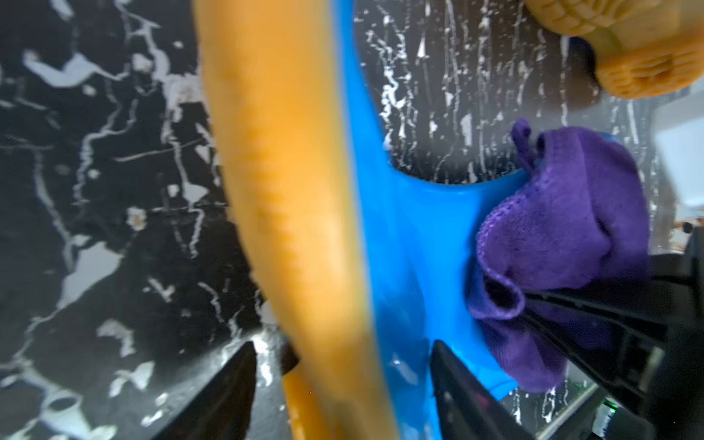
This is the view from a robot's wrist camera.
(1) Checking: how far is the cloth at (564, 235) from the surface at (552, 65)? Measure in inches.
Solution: About 6.1 in
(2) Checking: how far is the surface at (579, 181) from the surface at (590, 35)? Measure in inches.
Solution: About 6.5 in
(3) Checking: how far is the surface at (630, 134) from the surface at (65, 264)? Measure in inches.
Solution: About 19.3 in
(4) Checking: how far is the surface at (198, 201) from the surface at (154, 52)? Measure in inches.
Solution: About 2.1 in
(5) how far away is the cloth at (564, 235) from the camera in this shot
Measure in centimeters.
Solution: About 13.1 cm
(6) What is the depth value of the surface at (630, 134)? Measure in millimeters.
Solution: About 289 mm
